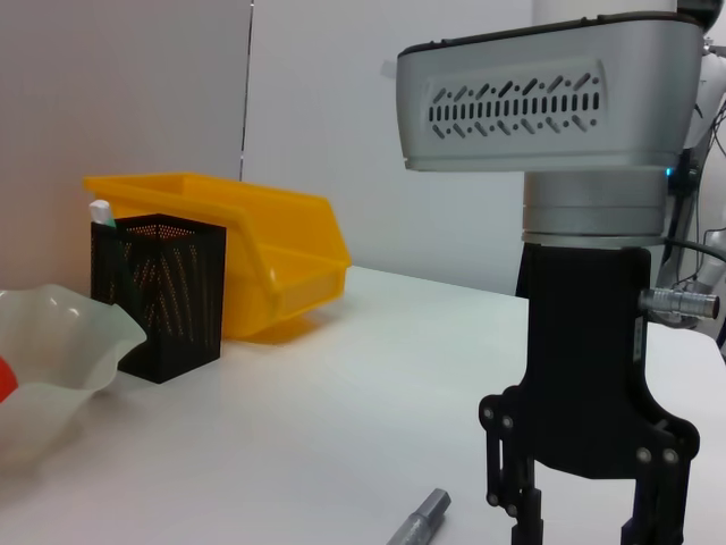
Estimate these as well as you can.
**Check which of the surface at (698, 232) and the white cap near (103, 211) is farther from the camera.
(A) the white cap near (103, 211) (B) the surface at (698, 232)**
B

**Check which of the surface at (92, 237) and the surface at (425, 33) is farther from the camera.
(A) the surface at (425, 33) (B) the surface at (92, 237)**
A

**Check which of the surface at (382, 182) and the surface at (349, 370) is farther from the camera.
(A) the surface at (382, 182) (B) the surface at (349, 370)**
A

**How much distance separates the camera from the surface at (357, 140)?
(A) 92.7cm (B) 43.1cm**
A

